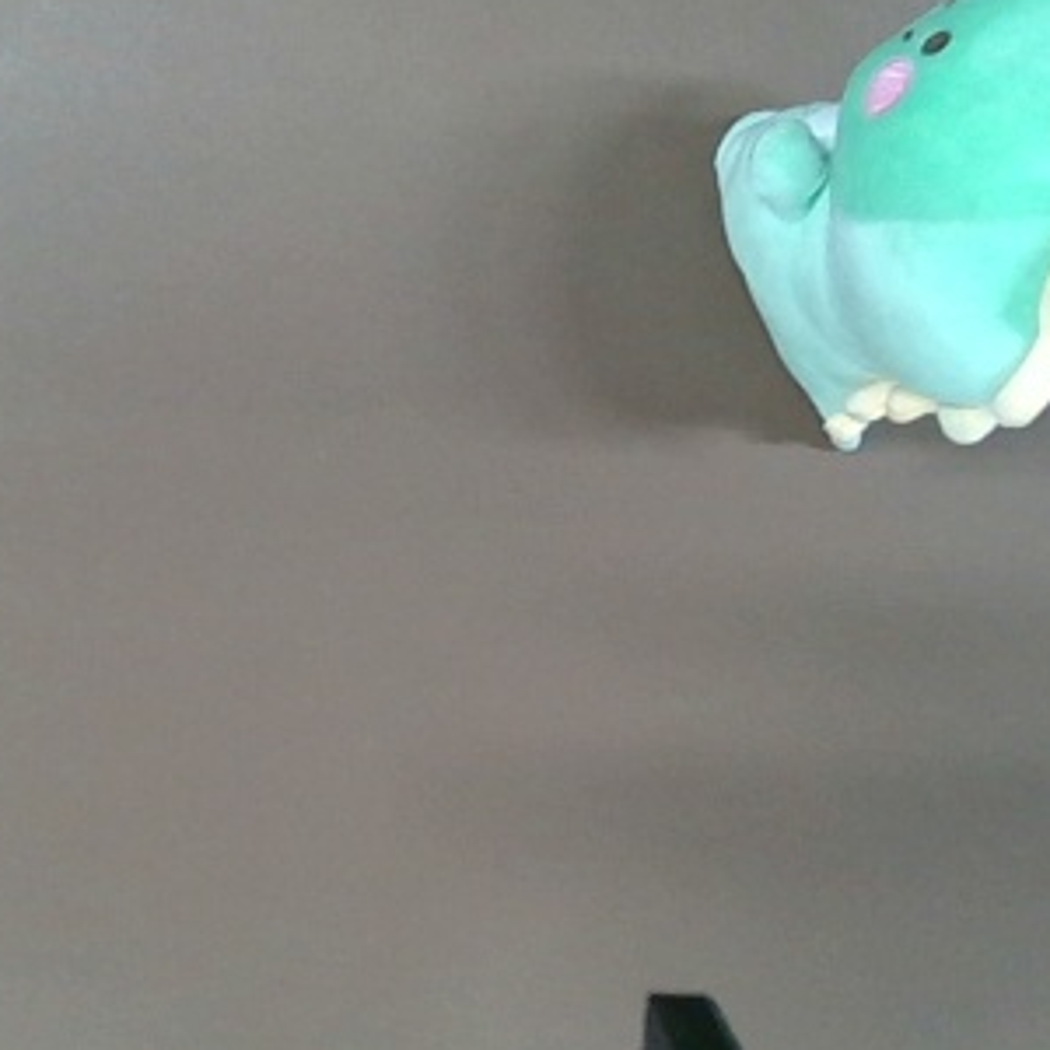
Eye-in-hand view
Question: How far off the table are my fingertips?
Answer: 40.8 cm

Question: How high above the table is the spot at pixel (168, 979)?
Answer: 0.0 cm

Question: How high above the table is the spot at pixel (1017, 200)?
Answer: 16.3 cm

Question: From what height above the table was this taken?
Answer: 55.7 cm

